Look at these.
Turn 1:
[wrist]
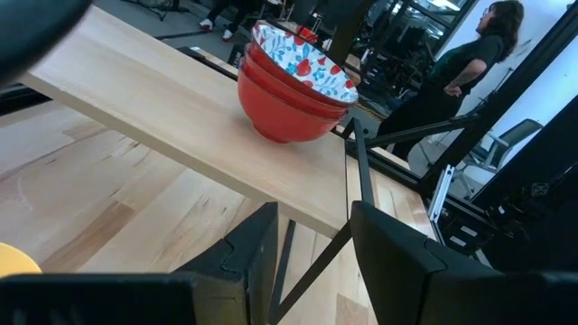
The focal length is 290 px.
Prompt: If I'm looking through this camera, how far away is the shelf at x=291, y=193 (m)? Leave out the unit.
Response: 0.24

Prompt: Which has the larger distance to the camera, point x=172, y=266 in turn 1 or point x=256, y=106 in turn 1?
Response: point x=172, y=266 in turn 1

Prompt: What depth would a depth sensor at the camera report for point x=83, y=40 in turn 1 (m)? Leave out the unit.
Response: 0.28

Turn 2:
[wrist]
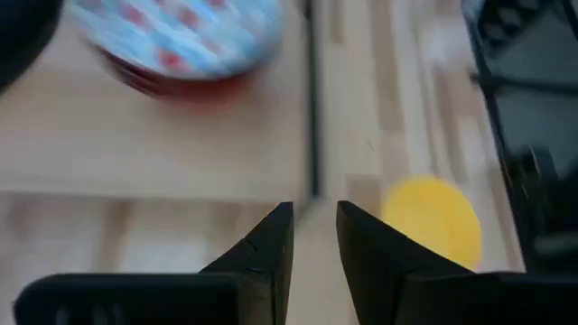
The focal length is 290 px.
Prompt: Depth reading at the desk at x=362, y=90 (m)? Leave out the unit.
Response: 0.45

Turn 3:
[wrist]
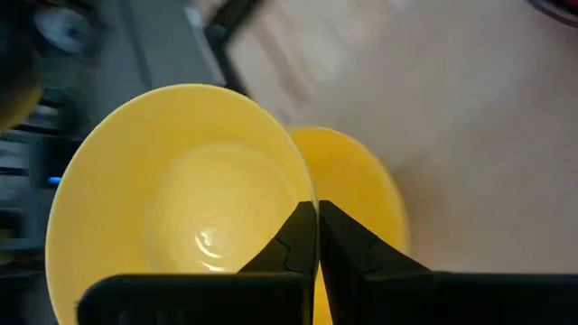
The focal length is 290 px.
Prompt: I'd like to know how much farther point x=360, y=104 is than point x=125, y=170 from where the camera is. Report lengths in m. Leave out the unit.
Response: 0.07

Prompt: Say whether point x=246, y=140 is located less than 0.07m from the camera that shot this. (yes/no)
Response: No.

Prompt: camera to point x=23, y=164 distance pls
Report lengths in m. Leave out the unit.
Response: 2.57

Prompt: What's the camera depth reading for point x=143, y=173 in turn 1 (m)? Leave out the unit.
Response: 0.39

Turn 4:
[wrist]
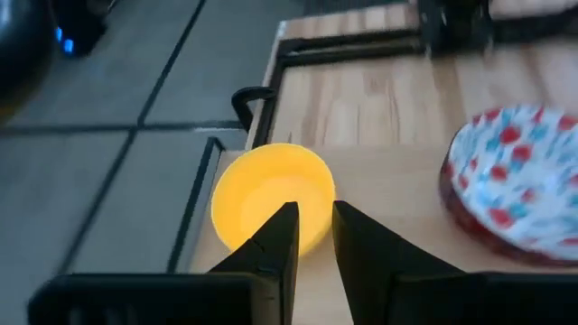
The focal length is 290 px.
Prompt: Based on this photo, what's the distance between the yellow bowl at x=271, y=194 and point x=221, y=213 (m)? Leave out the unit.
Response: 0.06

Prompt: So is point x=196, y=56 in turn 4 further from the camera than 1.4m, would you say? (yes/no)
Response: Yes.

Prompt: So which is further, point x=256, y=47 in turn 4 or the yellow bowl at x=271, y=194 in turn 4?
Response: point x=256, y=47 in turn 4

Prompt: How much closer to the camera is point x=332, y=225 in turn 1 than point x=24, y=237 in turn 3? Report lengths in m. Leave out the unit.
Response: 1.90

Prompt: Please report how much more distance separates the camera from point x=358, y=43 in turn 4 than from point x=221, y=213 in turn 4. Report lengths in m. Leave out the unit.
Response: 0.36

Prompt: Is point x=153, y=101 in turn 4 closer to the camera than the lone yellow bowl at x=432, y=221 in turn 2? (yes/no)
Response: No.

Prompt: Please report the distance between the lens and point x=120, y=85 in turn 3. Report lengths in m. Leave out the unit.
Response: 3.05

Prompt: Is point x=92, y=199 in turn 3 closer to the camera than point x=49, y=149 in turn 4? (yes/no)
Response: Yes.

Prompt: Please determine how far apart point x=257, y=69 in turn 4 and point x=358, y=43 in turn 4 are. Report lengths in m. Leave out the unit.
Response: 1.47

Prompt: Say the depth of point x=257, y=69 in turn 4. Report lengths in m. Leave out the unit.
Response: 2.00

